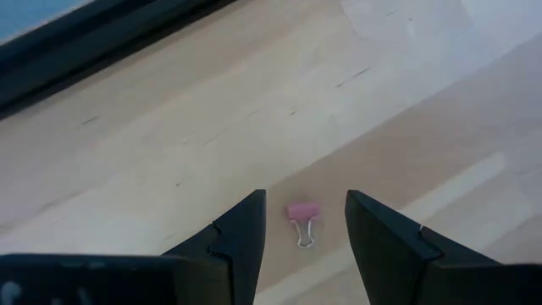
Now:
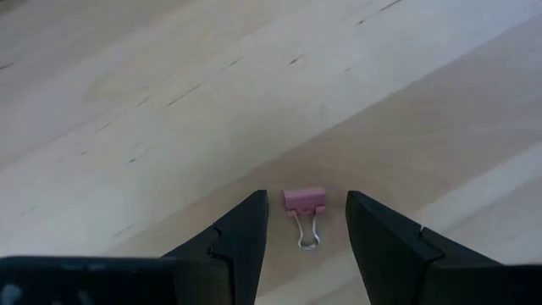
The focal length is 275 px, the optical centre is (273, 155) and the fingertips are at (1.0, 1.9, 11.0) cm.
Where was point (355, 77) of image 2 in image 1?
[339, 120]
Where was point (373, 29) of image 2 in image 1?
[348, 89]
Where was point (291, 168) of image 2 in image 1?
[292, 189]
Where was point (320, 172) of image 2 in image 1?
[316, 190]
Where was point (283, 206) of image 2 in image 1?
[286, 216]
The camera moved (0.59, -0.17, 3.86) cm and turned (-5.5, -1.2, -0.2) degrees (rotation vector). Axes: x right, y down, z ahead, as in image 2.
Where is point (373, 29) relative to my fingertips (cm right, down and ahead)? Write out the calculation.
Match in image 1: (348, 89)
Lens distortion: small
Without the rotation = (348, 89) rotated by (5.5, 1.2, 0.2) degrees = (357, 60)
Shift in y = 60 − 29 = 31 px
Pixels from centre = 60 − 155 = -95 px
Depth = (focal length × move down − pixels from centre × move ahead) ÷ shift = (275 × (-0.17) − (-95) × 3.86) ÷ 31 = (-46.75 − (-366.7)) ÷ 31 = 319.95 ÷ 31 = 10.3 cm
Right of the camera = (x − centre x) × depth ÷ focal length = (373 − 273) × 10.3 ÷ 275 = 3.7 cm
Down from the camera = (y − centre y) × depth ÷ focal length = (29 − 155) × 10.3 ÷ 275 = -4.7 cm
From the fingertips = (right, down, depth) − fingertips = (3.7, -4.7, 10.3) − (1.0, 1.9, 11.0) = (2.7, -6.6, -0.7) cm
Is that point where the fingertips would close? no
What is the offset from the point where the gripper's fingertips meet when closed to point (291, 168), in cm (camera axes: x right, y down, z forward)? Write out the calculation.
Match in image 1: (292, 189)
Lens distortion: small
Without the rotation = (292, 189) rotated by (5.5, 1.2, 0.2) degrees = (298, 163)
Shift in x = 298 − 291 = 7 px, too small to triangulate
Depth by eye ≈ 9.9 cm
Right of the camera = (x − centre x) × depth ÷ focal length = (291 − 273) × 9.9 ÷ 275 = 0.6 cm
Down from the camera = (y − centre y) × depth ÷ focal length = (168 − 155) × 9.9 ÷ 275 = 0.5 cm
From the fingertips = (right, down, depth) − fingertips = (0.6, 0.5, 9.9) − (1.0, 1.9, 11.0) = (-0.4, -1.4, -1.1) cm
Is that point where the fingertips would close? maybe
